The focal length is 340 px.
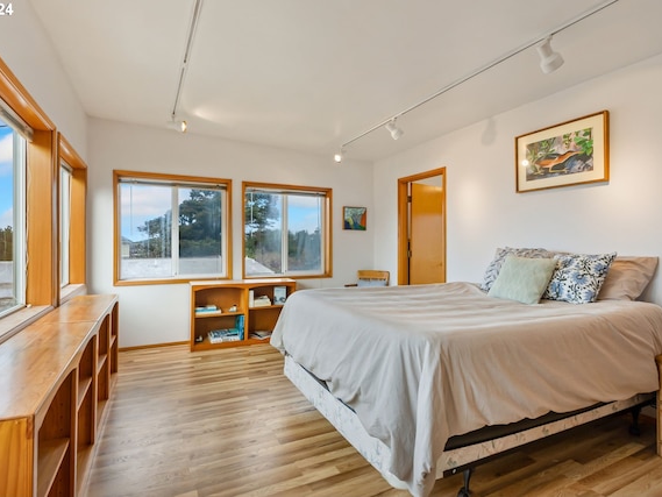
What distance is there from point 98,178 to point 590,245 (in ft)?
15.6

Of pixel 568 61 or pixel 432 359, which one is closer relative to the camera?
pixel 432 359

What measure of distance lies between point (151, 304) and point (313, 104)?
2848mm

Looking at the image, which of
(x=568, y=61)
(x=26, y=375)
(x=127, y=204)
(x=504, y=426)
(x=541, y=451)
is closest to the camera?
(x=26, y=375)

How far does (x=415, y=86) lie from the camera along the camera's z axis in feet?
9.37

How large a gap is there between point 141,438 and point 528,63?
3.65m

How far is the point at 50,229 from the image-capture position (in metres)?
2.32

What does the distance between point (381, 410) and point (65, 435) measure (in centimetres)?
139

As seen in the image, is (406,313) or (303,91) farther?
(303,91)

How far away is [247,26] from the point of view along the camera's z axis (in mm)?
2096

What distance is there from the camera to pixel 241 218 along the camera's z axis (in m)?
4.41

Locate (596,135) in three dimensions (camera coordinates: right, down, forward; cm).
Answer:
(208, -88, 268)

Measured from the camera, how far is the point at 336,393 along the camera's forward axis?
1.95 meters

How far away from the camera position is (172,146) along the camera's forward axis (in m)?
4.03

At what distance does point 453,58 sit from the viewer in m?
2.43

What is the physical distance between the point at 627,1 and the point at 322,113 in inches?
91.6

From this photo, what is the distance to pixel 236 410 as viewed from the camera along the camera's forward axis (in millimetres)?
2520

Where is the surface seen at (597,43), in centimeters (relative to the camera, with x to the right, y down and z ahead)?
(174, -134, 223)

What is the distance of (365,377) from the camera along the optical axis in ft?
5.67

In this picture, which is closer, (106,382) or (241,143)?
(106,382)

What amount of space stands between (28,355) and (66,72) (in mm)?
2359

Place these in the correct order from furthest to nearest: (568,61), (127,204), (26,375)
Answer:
(127,204)
(568,61)
(26,375)

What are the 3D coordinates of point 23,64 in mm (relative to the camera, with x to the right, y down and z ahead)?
(-1623, -972, 1821)
